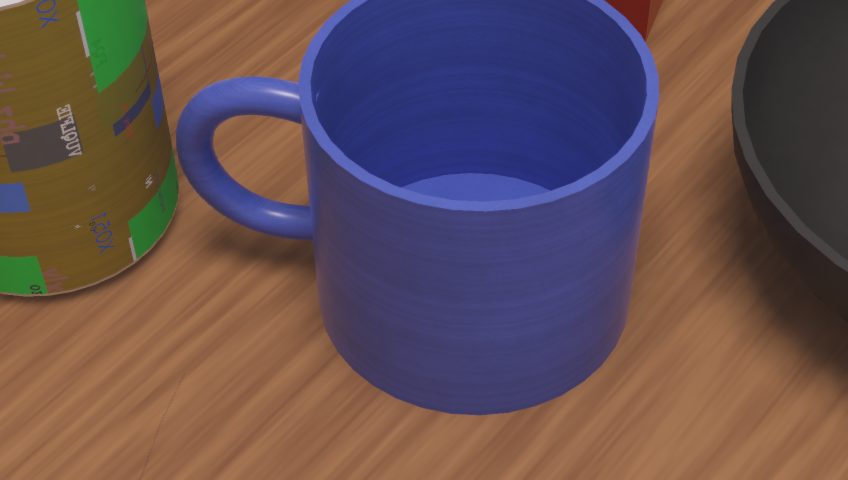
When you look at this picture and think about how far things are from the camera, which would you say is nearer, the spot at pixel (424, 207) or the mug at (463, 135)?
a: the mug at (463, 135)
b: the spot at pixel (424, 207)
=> b
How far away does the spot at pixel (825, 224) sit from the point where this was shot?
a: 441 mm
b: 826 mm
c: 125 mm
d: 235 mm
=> a
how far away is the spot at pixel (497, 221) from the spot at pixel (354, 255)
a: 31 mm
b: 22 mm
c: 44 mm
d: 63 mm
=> c
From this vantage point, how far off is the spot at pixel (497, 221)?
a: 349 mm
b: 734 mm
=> a
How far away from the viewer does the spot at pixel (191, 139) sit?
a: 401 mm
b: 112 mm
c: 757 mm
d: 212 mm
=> a
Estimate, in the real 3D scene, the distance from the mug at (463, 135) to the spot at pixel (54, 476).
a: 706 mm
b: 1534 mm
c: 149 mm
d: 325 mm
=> c
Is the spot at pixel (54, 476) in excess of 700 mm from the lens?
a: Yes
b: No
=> b
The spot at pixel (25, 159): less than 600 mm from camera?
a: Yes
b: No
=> a
